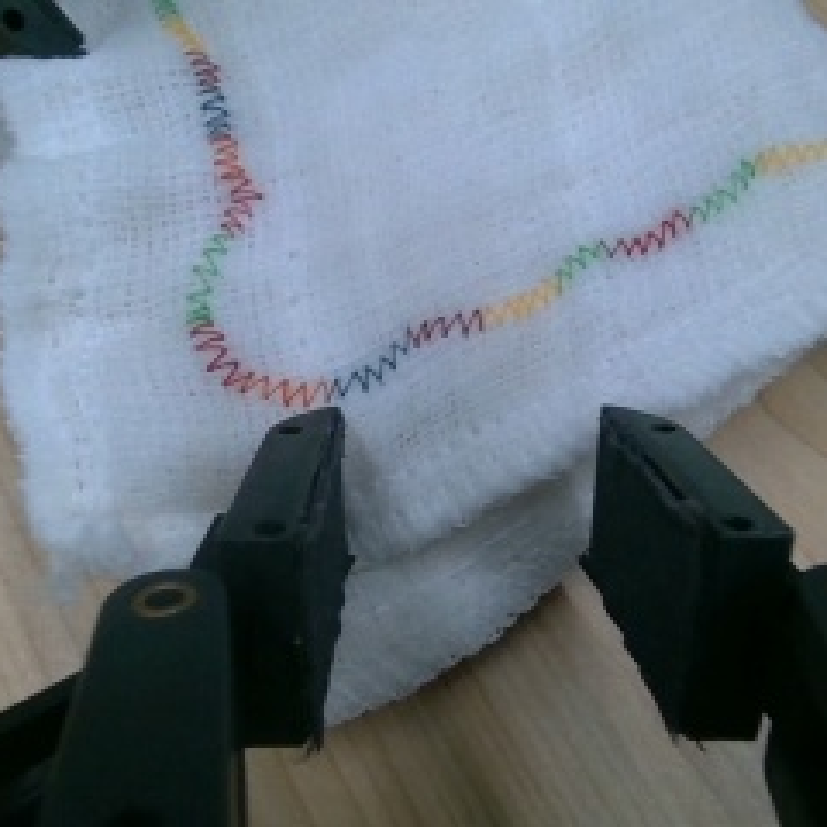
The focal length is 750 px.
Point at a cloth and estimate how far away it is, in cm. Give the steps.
Location: (466, 218)
Edge pixels: (1, 360), (790, 360)
Span in pixels = 790 - 1 = 789 px
Real span ≈ 11.4 cm
Distance from the camera = focal length × real span / span in pixels = 750 × 11.4 / 789 = 10.8 cm
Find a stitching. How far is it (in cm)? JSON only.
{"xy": [294, 391], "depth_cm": 10.6}
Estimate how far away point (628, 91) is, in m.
0.123
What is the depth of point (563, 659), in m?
0.114
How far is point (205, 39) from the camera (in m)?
0.125
